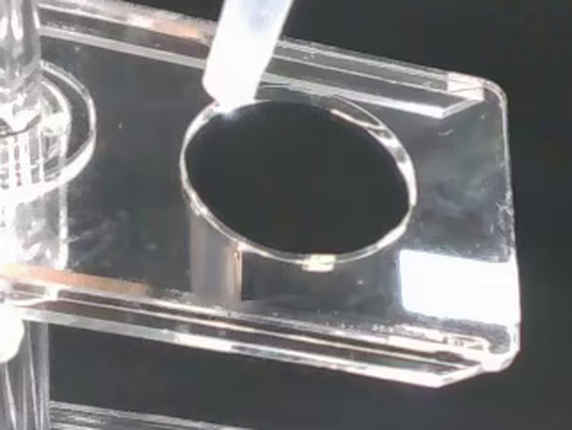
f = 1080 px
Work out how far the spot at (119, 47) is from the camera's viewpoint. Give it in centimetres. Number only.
22.5
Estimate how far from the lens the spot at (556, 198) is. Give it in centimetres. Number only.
48.6
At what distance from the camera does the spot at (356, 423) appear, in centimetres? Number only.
39.2
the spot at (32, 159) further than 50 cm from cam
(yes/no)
no
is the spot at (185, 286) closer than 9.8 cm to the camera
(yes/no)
no
